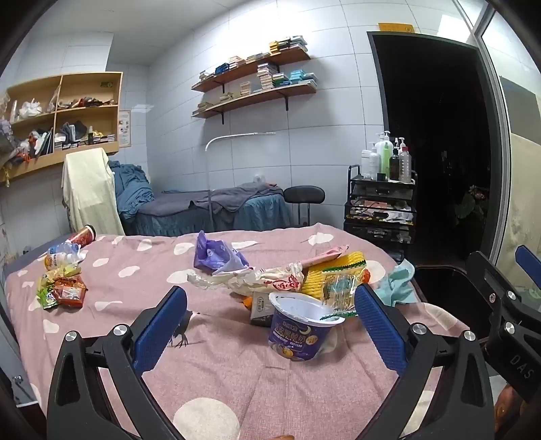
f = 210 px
depth of the teal tissue @ x=397, y=281
In cm, please. No need to be exact. Answer in JSON. -> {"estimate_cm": 25}
Depth ordering question: the black trolley @ x=380, y=206 in front of the yellow snack wrapper @ x=333, y=278 relative to the camera? Answer in JSON. -> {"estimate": false}
What's the distance to the purple plastic bag @ x=216, y=254 from the camera position? In cm, please. No need to be exact. Answer in JSON. -> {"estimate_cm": 42}
is the crumpled white bag @ x=260, y=279 nearer to camera compared to the purple yogurt cup @ x=301, y=327
Answer in JSON. -> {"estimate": false}
Find the difference in distance from the camera, point x=265, y=66 versus the pink bedspread @ x=237, y=372. In cm, please. No need to be exact. Answer in JSON. -> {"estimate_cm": 109}
